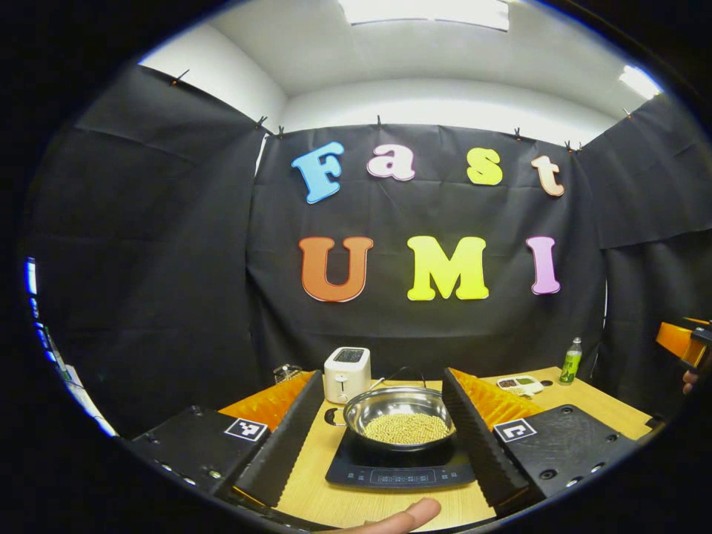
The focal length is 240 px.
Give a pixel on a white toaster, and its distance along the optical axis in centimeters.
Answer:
(345, 372), 59.9 centimeters

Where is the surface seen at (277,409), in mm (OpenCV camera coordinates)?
(-40, 75, 90)

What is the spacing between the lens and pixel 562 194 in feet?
2.781

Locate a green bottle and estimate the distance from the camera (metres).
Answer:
(571, 360), 0.466 metres

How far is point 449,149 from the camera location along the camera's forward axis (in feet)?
3.288

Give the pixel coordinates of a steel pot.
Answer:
(391,405)

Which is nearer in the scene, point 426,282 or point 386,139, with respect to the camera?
point 426,282

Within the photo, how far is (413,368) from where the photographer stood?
33.93 inches

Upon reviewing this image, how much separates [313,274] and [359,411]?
0.657m

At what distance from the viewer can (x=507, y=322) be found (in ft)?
2.674

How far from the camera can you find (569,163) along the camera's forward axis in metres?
0.840

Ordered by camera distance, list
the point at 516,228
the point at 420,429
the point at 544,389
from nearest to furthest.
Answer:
the point at 420,429 → the point at 544,389 → the point at 516,228

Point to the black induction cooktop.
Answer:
(399, 475)

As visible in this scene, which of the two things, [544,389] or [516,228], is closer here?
[544,389]

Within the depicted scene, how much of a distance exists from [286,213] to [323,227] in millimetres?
197

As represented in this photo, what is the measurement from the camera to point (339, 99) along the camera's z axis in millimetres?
1675

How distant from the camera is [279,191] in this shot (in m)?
1.057

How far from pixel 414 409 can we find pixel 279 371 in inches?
16.22

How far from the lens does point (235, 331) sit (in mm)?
866

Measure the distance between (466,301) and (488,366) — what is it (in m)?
0.349

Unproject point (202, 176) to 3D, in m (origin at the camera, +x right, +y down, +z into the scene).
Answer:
(-0.656, -0.422, 0.767)
